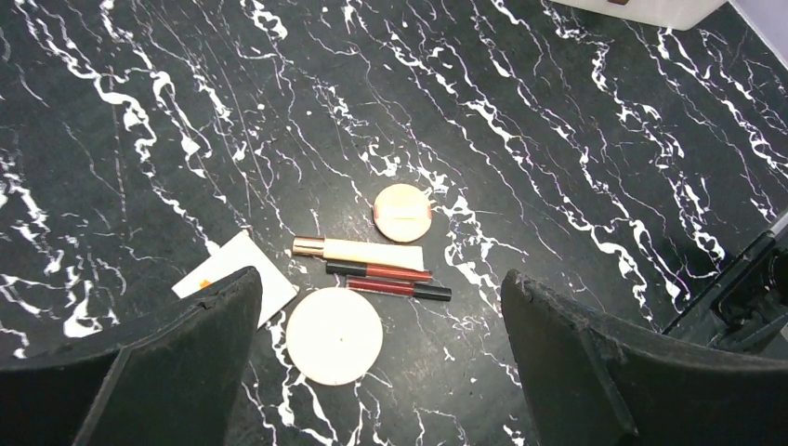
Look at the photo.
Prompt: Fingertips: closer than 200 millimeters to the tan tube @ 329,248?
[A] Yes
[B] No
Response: B

